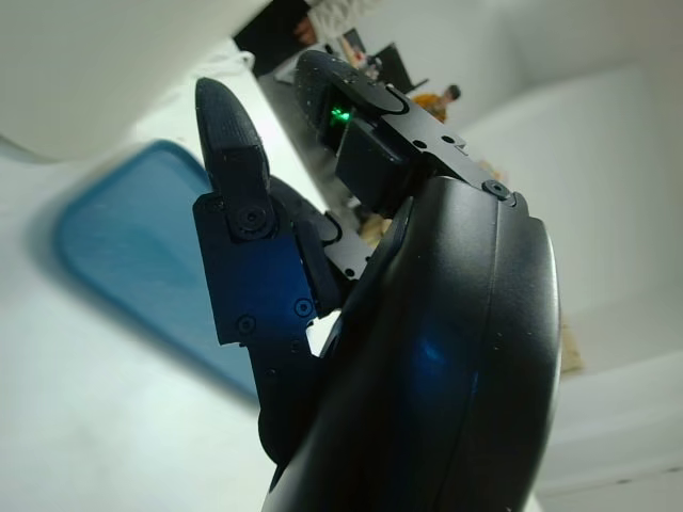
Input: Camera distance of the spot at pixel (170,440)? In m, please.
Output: About 0.203m.
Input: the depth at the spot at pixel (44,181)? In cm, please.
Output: About 19.3cm.
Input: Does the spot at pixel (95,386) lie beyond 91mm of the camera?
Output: Yes.
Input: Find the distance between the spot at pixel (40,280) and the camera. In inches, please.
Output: About 6.8in.
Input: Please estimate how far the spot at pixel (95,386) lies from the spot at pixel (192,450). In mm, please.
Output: About 78mm.
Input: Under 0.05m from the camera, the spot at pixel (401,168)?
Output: No.
